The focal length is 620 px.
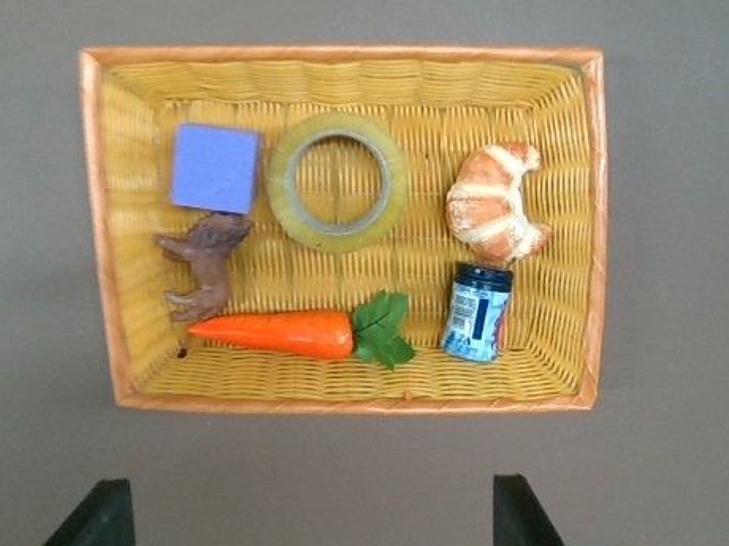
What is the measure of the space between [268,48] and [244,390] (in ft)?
0.894

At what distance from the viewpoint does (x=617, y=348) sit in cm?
55.9

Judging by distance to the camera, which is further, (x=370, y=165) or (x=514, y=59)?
(x=370, y=165)

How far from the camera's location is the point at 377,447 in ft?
1.863

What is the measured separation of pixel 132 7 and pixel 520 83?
326mm

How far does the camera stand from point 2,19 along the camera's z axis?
50.3cm

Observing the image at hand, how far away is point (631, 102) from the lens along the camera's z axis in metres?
0.525

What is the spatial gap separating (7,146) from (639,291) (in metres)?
0.570

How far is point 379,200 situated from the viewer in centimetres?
49.9

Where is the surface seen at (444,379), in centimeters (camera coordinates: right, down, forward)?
(6.8, 9.1, 52.8)

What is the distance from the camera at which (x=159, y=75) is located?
0.469 meters

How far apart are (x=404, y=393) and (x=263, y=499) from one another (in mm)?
179

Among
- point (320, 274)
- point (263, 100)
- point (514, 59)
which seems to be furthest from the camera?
point (320, 274)

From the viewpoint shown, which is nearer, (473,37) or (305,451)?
(473,37)

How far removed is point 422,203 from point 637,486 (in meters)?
0.337

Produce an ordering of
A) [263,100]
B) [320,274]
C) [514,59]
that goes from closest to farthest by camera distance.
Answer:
[514,59]
[263,100]
[320,274]

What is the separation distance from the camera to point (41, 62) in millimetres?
510

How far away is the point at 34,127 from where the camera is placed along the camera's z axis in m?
0.518

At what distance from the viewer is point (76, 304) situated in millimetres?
542

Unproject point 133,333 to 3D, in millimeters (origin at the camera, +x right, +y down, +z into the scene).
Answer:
(-190, 49, 501)

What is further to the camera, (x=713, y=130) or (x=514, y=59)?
(x=713, y=130)

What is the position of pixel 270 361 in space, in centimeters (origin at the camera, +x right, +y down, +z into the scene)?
(-8.3, 7.8, 53.8)

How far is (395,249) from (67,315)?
29.9 cm
